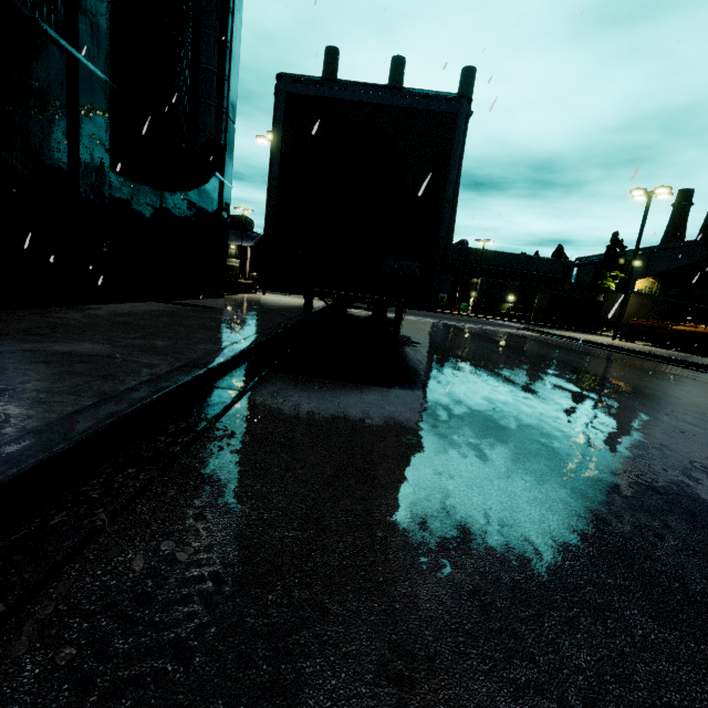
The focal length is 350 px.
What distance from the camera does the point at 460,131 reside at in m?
4.75

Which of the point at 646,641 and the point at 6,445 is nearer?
the point at 646,641

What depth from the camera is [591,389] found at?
716 cm

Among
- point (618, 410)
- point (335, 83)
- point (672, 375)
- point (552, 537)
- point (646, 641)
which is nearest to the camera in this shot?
point (646, 641)

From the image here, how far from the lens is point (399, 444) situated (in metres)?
3.31

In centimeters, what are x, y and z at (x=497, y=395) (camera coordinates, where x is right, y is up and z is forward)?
(230, -67, 568)

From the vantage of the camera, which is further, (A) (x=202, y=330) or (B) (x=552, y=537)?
(A) (x=202, y=330)

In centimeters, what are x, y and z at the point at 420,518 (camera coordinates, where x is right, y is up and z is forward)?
(42, -104, 223)

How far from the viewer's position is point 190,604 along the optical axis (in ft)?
4.78

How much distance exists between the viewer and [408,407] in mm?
4453

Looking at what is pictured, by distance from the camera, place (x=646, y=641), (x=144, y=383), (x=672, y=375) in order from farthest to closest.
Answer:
(x=672, y=375) > (x=144, y=383) > (x=646, y=641)

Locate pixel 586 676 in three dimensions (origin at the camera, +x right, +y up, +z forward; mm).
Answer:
(903, -1251, 1373)

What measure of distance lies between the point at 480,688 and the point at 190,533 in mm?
1453

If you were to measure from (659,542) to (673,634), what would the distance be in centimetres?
87

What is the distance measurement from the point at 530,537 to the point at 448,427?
5.80ft

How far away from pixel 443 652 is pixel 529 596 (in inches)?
23.6

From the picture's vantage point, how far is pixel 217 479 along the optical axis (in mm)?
2365

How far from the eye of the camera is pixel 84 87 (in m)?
7.24

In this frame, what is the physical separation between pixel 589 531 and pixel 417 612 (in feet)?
4.84

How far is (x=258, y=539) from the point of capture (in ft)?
6.14

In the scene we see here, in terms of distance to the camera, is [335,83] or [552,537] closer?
[552,537]

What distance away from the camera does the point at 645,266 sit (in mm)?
65250

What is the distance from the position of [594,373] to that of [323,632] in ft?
34.4
